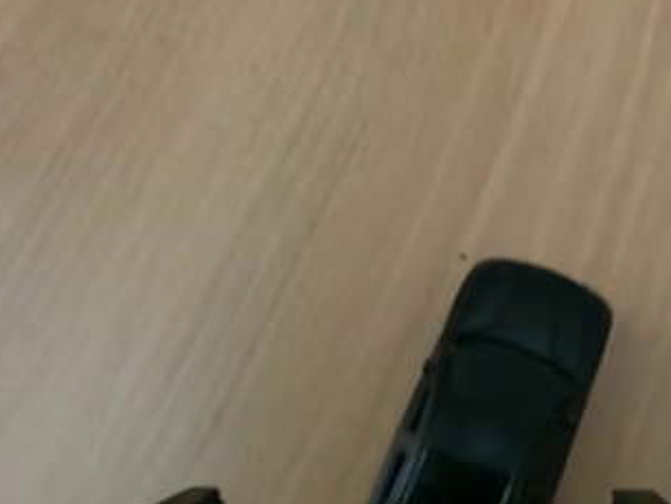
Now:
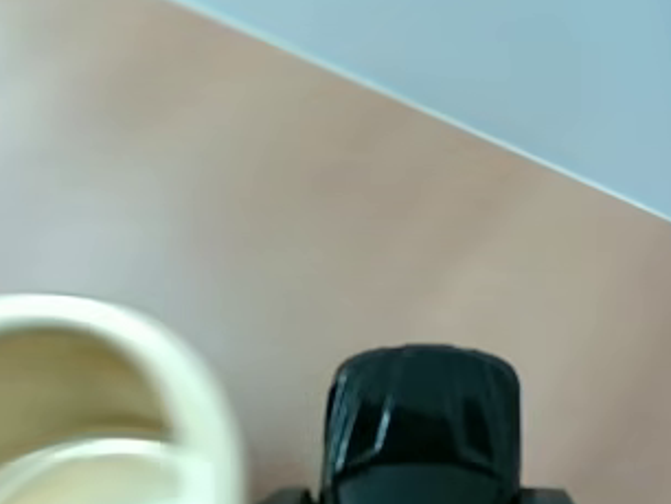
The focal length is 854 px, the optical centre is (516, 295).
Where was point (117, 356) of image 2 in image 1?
out of view
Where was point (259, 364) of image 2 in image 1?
out of view
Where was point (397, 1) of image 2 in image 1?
out of view
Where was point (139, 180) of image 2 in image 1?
out of view
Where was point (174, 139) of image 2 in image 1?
out of view
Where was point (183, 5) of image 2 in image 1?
out of view
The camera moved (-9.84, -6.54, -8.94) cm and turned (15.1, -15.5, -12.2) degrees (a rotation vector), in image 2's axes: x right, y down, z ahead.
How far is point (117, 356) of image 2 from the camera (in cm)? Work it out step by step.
In image 1: out of view, so can't triangulate
Estimated depth ≈ 26.8 cm
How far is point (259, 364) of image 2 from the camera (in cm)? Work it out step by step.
In image 1: out of view, so can't triangulate
Estimated depth ≈ 33.5 cm
